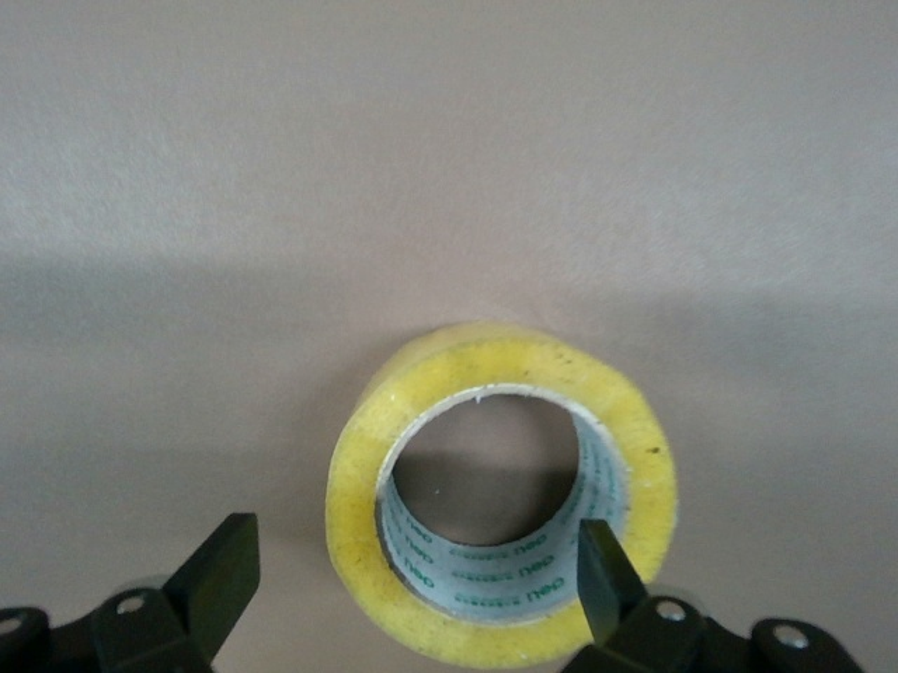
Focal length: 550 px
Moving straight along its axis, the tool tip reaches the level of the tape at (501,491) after 0.050 m.
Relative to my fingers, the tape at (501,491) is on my right.
